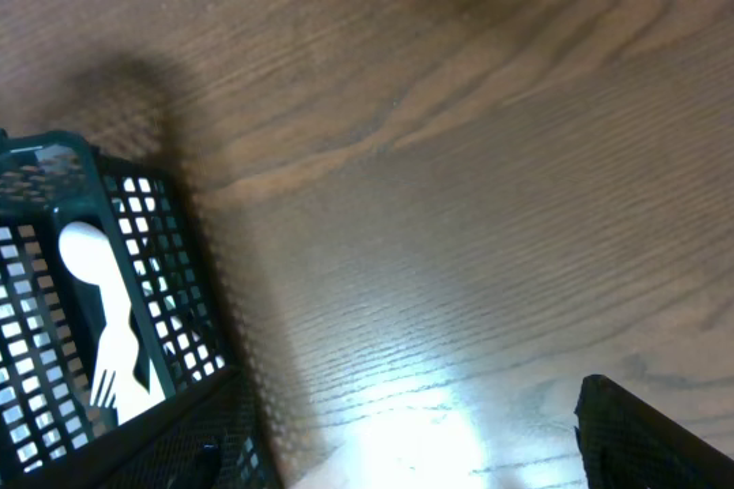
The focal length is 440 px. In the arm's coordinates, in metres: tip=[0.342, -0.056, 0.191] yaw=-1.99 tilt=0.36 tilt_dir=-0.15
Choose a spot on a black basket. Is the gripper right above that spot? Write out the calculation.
Black basket: pixel (53, 184)
Where the gripper would land: (443, 270)
Gap right in the picture ~ -0.247 m
Gap up in the picture ~ 0.055 m
Picture right, in the arm's axes = (cos(yaw), sin(yaw)) = (cos(-1.99), sin(-1.99)) = (-0.407, -0.913)
Picture up, in the arm's axes = (-sin(yaw), cos(yaw)) = (0.913, -0.407)
Move = gap right * picture right + gap up * picture up = -0.247 * (-0.407, -0.913) + 0.055 * (0.913, -0.407) = (0.151, 0.203) m
Goal = tip + move = (0.342, -0.056) + (0.151, 0.203) = (0.493, 0.147) m
Distance to move = sqrt(0.151**2 + 0.203**2) = 0.253 m
Lined up (within 0.02 m)? 0.253 >= 0.02, so no
